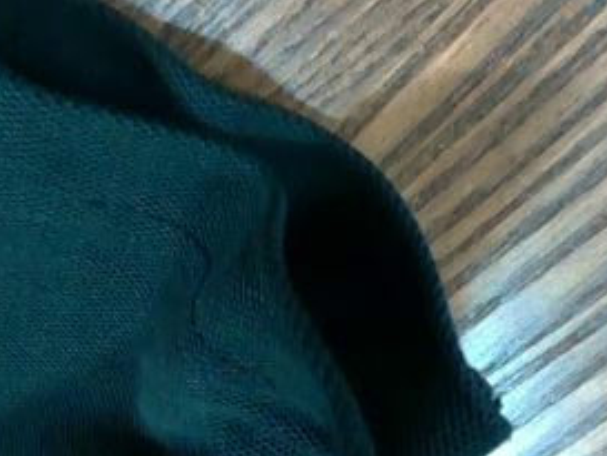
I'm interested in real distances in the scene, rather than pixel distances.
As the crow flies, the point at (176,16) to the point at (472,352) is 6.0 cm.
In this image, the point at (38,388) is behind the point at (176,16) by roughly 2.8 cm.
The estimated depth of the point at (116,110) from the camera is 8.8 cm.
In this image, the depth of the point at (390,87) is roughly 8.5 cm.
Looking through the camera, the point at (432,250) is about 9.5 cm away.
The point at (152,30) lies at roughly 8.6 cm from the camera.
